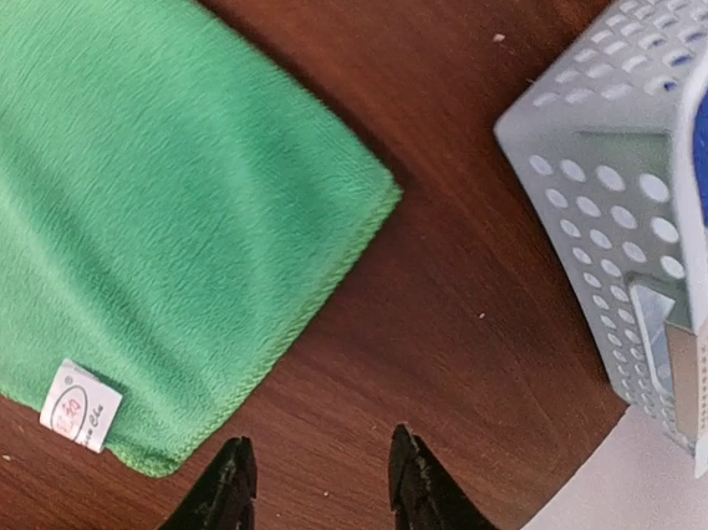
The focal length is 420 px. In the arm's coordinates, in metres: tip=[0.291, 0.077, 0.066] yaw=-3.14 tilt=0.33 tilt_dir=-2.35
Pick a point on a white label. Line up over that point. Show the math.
White label: pixel (80, 407)
Spot straight below the gripper: (284, 355)
Error right in the image ≈ -0.076 m
Error up in the image ≈ -0.010 m
Image right, in the arm's axes = (cos(yaw), sin(yaw)) = (cos(-3.14), sin(-3.14)) = (-1.000, -0.002)
Image up, in the arm's axes = (-sin(yaw), cos(yaw)) = (0.002, -1.000)
Move = error right · image right + error up · image up = -0.076 · (-1.000, -0.002) + (-0.010) · (0.002, -1.000) = (0.076, 0.010) m
Target = tip + move = (0.291, 0.077) + (0.076, 0.010) = (0.367, 0.087) m
Distance to move = √(0.076² + 0.010²) = 0.077 m
Already lined up (within 0.02 m)? 0.077 ≥ 0.02, so no
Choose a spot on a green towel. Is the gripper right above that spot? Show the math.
Green towel: pixel (141, 208)
Spot straight below the gripper: (284, 355)
Error right in the image ≈ -0.045 m
Error up in the image ≈ 0.056 m
Image right, in the arm's axes = (cos(yaw), sin(yaw)) = (cos(-3.14), sin(-3.14)) = (-1.000, -0.002)
Image up, in the arm's axes = (-sin(yaw), cos(yaw)) = (0.002, -1.000)
Move = error right · image right + error up · image up = -0.045 · (-1.000, -0.002) + 0.056 · (0.002, -1.000) = (0.045, -0.056) m
Target = tip + move = (0.291, 0.077) + (0.045, -0.056) = (0.336, 0.021) m
Distance to move = √(0.045² + (-0.056)²) = 0.072 m
Lined up (within 0.02 m)? 0.072 ≥ 0.02, so no
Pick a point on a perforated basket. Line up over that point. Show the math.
Perforated basket: pixel (597, 139)
Spot straight below the gripper: (284, 355)
Error right in the image ≈ 0.075 m
Error up in the image ≈ 0.076 m
Image right, in the arm's axes = (cos(yaw), sin(yaw)) = (cos(-3.14), sin(-3.14)) = (-1.000, -0.002)
Image up, in the arm's axes = (-sin(yaw), cos(yaw)) = (0.002, -1.000)
Move = error right · image right + error up · image up = 0.075 · (-1.000, -0.002) + 0.076 · (0.002, -1.000) = (-0.075, -0.076) m
Target = tip + move = (0.291, 0.077) + (-0.075, -0.076) = (0.216, 0.001) m
Distance to move = √((-0.075)² + (-0.076)²) = 0.107 m
Already lined up (within 0.02 m)? 0.107 ≥ 0.02, so no
